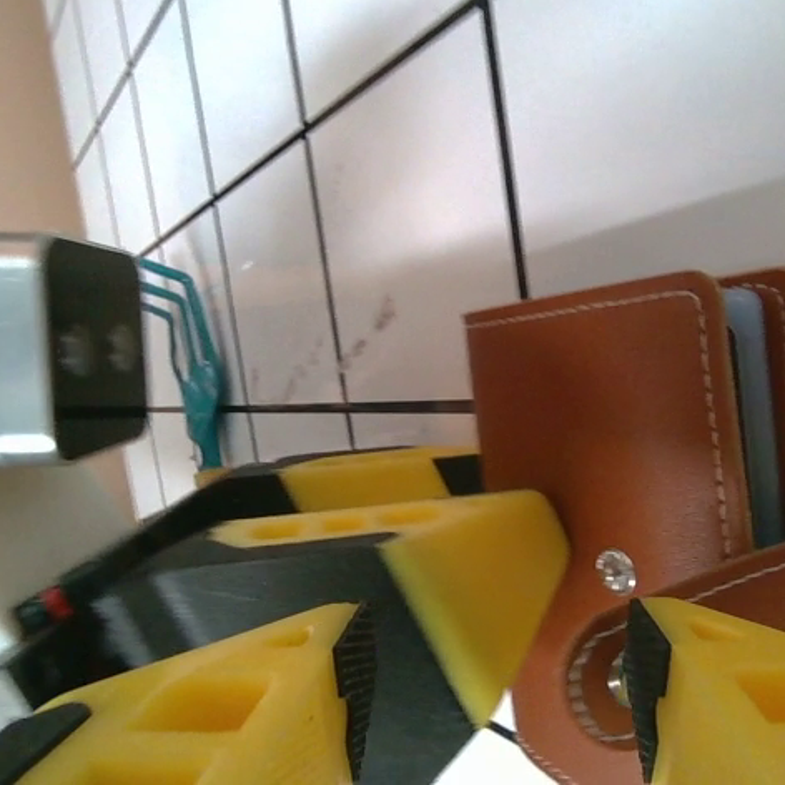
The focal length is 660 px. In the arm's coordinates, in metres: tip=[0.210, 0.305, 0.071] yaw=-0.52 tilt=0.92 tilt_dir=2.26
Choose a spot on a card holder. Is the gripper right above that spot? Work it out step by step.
Card holder: at (619, 419)
Spot straight below the gripper: (667, 557)
Error right in the picture: about -0.011 m
Error up in the picture: about 0.023 m
Picture right, in the arm's axes = (cos(yaw), sin(yaw)) = (cos(-0.52), sin(-0.52)) = (0.868, -0.497)
Picture up, in the arm's axes = (-sin(yaw), cos(yaw)) = (0.497, 0.868)
Move = error right * picture right + error up * picture up = -0.011 * (0.868, -0.497) + 0.023 * (0.497, 0.868) = (0.002, 0.025) m
Goal = tip + move = (0.210, 0.305) + (0.002, 0.025) = (0.212, 0.330) m
Length of the move = sqrt(0.002^2 + 0.025^2) = 0.025 m
Lined up (within 0.02 m)? 0.025 >= 0.02, so no
